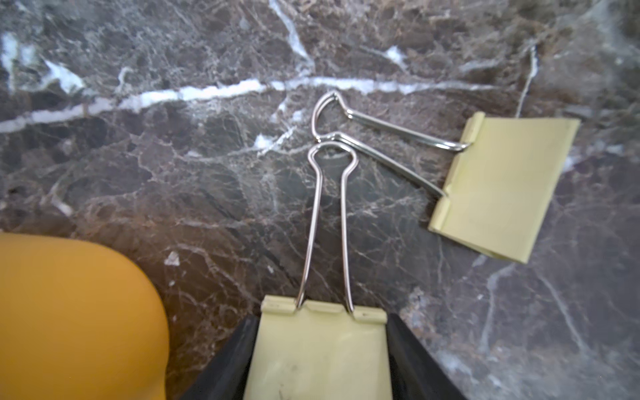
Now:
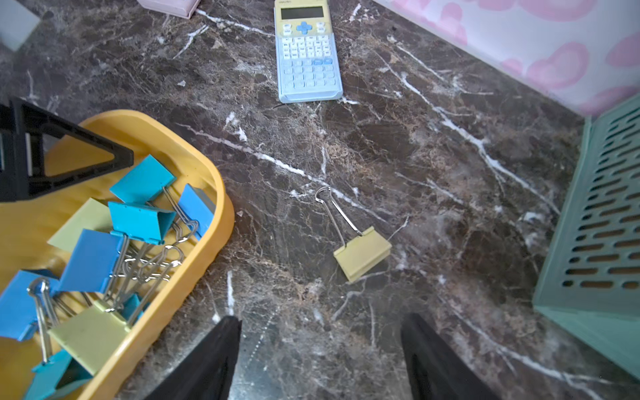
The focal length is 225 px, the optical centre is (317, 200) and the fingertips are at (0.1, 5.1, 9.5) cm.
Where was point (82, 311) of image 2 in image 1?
out of view
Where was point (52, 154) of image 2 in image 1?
out of view
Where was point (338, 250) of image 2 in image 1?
[440, 211]
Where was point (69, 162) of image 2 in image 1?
out of view
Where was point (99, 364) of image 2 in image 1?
out of view
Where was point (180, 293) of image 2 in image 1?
out of view
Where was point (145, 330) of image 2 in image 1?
out of view
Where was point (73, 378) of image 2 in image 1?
out of view
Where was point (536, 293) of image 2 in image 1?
out of view
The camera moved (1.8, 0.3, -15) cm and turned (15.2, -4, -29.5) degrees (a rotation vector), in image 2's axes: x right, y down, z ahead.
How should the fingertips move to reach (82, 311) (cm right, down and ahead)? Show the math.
Match in image 1: out of view, so can't triangulate
Depth by eye ≈ 19.3 cm
Right of the camera ≈ -20.3 cm
Down from the camera ≈ 8.9 cm
Offset = (right, down, depth) - fingertips = (-20.3, 8.9, 19.3) - (0.1, 5.1, 9.5) = (-20.4, 3.8, 9.8) cm
Would the fingertips close on that exact spot? no
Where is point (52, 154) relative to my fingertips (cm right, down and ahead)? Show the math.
Match in image 1: out of view, so can't triangulate
Depth by eye ≈ 17.7 cm
Right of the camera ≈ -21.0 cm
Down from the camera ≈ -3.4 cm
Offset = (right, down, depth) - fingertips = (-21.0, -3.4, 17.7) - (0.1, 5.1, 9.5) = (-21.1, -8.5, 8.2) cm
Would the fingertips close on that exact spot? no
